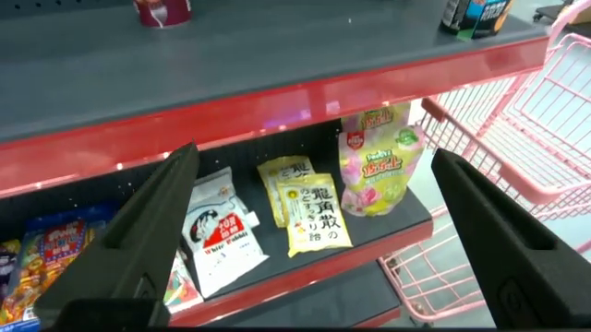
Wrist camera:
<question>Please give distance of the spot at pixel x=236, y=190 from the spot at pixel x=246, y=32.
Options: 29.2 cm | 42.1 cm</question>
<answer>42.1 cm</answer>
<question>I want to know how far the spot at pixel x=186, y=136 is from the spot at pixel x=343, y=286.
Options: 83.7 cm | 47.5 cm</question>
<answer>83.7 cm</answer>
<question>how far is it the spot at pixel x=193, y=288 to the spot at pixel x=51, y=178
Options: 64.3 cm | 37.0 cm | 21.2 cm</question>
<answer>37.0 cm</answer>
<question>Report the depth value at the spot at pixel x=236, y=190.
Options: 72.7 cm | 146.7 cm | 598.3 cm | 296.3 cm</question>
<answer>72.7 cm</answer>
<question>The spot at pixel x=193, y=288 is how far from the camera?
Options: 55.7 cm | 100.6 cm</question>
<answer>55.7 cm</answer>
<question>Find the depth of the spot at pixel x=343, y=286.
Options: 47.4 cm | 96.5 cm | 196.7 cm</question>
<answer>96.5 cm</answer>
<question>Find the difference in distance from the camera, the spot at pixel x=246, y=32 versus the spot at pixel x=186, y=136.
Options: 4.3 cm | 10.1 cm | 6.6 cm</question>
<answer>10.1 cm</answer>
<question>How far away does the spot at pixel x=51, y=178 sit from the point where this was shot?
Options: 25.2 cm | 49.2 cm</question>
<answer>25.2 cm</answer>
